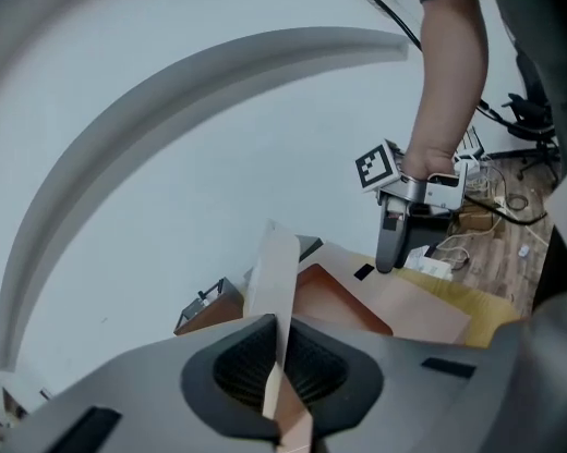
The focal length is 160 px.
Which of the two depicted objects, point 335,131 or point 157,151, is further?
point 335,131

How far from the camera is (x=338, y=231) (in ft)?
2.31

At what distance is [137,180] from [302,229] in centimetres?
63.5

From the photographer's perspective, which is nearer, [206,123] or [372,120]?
[206,123]

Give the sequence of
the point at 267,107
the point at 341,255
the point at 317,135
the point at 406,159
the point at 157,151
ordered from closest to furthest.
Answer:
1. the point at 406,159
2. the point at 341,255
3. the point at 157,151
4. the point at 267,107
5. the point at 317,135

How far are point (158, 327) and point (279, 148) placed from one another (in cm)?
85.7

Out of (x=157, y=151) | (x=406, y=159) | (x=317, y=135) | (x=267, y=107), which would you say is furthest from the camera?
(x=317, y=135)

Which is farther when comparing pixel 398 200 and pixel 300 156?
pixel 300 156

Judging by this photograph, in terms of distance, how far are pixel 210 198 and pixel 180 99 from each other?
0.41 metres

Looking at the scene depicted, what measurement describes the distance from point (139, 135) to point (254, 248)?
0.60 m

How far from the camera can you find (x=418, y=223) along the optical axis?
0.743ft

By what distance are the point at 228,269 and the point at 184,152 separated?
0.44 m

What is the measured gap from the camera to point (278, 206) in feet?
2.01

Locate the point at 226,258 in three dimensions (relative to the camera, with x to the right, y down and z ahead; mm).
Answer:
(-205, 115, 562)

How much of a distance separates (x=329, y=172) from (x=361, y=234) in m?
0.33

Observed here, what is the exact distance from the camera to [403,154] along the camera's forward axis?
21.9 cm

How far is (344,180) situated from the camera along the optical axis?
70.0cm

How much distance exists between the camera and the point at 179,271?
0.51 meters

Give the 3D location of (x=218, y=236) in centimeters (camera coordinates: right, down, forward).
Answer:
(-22.6, 3.5, 55.0)

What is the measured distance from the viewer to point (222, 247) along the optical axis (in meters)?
0.56

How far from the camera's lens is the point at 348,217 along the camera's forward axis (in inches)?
28.19

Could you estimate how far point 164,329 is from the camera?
1.632ft

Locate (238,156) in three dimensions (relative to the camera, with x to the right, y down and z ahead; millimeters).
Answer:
(-159, -252, 553)
